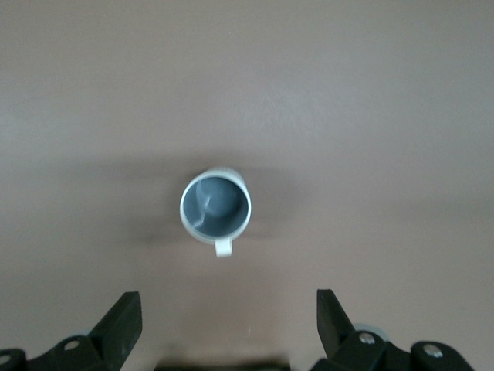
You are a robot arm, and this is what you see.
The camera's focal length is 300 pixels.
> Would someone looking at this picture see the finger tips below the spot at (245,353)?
No.
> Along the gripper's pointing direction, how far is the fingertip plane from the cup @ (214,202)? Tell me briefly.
Something like 28 cm.
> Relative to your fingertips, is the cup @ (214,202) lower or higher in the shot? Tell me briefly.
In the shot, the cup @ (214,202) appears higher than the fingertips.
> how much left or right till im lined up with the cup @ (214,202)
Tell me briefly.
Approximately 4 cm left.
